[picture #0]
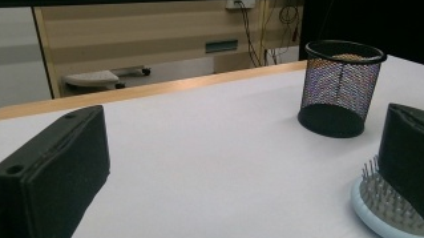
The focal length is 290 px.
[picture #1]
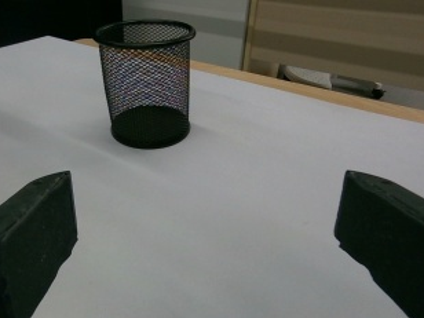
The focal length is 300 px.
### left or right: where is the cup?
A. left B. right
A

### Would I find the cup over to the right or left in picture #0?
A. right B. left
A

